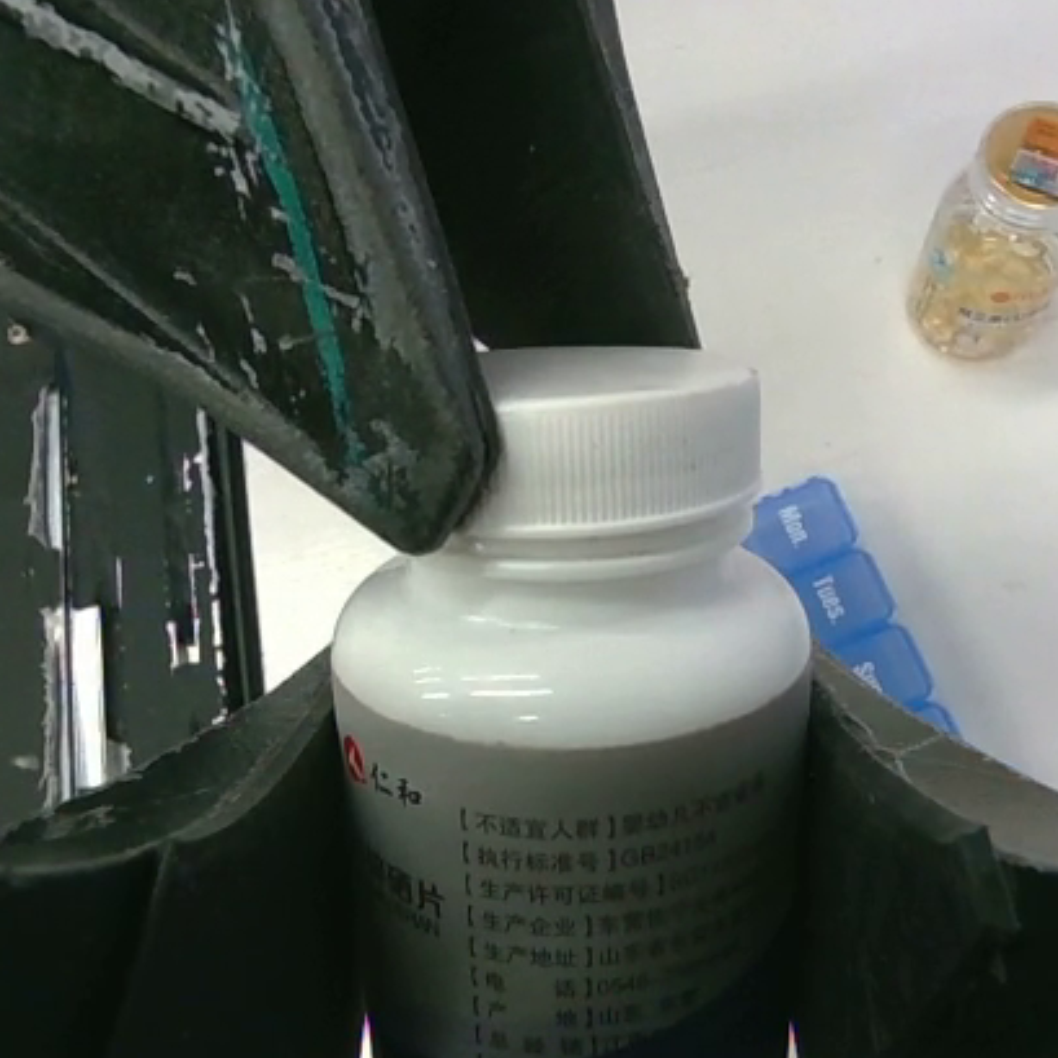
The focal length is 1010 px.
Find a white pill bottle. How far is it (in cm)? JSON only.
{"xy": [570, 751], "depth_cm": 8.7}
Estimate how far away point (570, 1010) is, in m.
0.093
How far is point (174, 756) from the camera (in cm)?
9.3
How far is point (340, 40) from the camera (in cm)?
7.4
